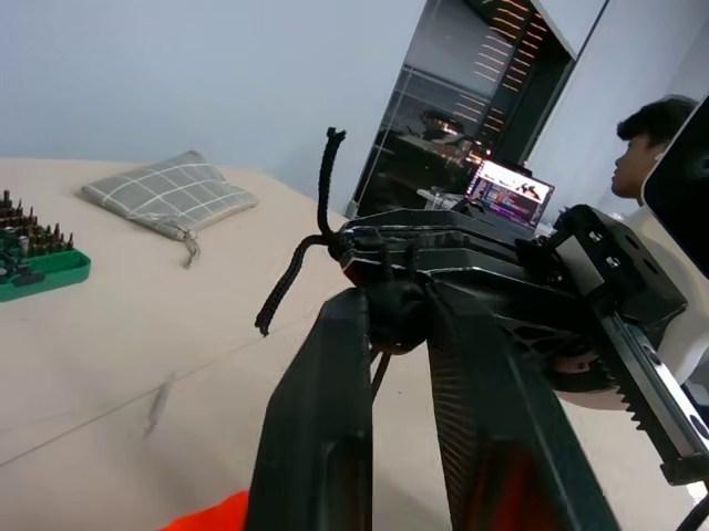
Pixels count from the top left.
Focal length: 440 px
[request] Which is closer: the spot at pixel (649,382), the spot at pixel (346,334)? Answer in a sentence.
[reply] Comparing how far the spot at pixel (649,382) and the spot at pixel (346,334) are from the camera, the nearer is the spot at pixel (346,334).
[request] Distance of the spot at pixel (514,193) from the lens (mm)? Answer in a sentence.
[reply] In camera coordinates, the spot at pixel (514,193) has a depth of 1273 mm.
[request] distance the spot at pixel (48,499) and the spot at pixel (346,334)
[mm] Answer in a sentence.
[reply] The vector from the spot at pixel (48,499) to the spot at pixel (346,334) has a length of 199 mm.
